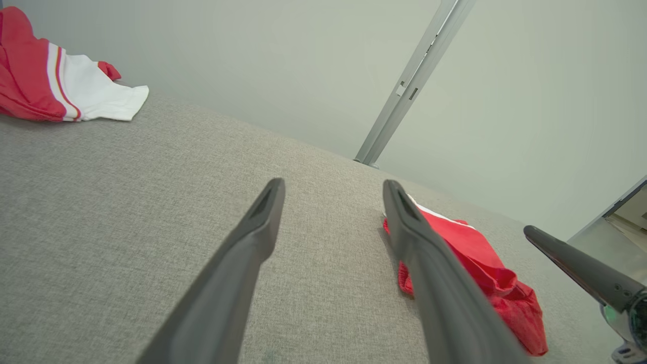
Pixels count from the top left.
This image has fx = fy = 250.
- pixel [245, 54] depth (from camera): 61.3 cm
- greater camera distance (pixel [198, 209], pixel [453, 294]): Pixel [198, 209]
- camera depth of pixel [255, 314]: 17.2 cm
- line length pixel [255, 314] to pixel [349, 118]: 61.4 cm
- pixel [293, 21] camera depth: 57.9 cm
